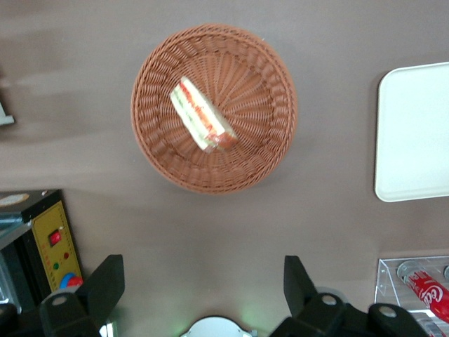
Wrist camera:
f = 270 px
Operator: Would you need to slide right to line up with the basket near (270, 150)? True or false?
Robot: True.
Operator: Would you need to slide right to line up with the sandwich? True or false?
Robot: False.
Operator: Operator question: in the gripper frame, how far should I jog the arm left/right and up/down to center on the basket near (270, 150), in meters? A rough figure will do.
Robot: right: 0.10 and up: 0.03
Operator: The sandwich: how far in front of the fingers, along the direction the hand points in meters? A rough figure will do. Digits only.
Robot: 0.29
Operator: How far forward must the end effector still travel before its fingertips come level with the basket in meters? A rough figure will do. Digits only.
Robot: 0.36
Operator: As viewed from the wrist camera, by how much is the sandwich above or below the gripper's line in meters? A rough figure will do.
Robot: up: 0.09
